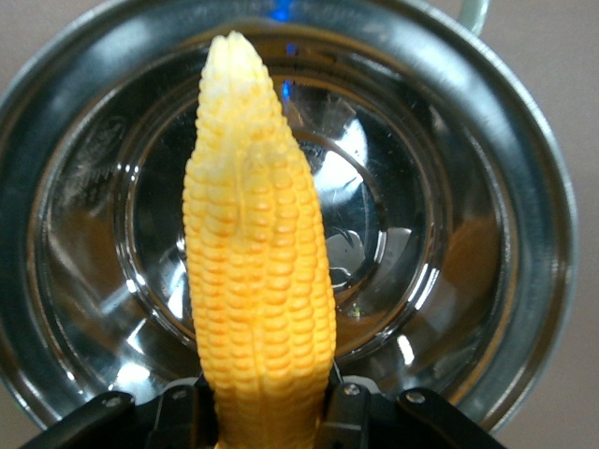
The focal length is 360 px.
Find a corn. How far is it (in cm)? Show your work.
Location: (257, 271)
Edges: (187, 251), (323, 233)
Apparent size = √((323 − 187)² + (251 − 233)²) = 137 px
Real size ≈ 4.2 cm
Distance from the camera = focal length × real size ÷ apparent size = 360 × 4.2 ÷ 137 = 11.0 cm
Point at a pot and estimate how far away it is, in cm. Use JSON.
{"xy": [524, 187], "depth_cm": 13.8}
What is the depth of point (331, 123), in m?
0.21
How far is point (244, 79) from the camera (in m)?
0.10
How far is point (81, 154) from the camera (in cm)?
16.6
